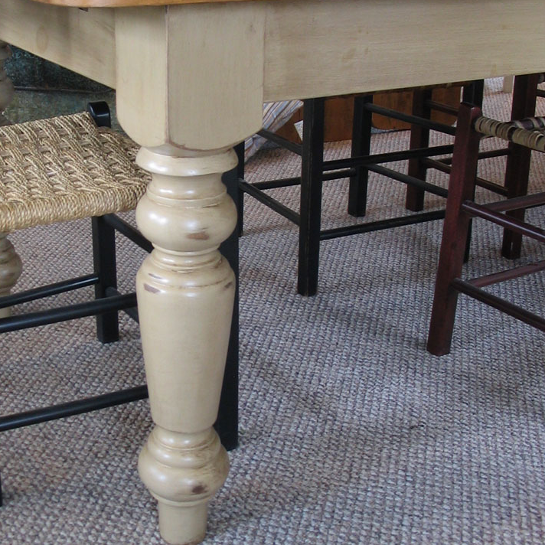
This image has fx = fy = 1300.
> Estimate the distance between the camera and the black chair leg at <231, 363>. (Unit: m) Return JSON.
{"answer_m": 2.09}
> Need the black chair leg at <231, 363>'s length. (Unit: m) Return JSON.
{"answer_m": 0.49}
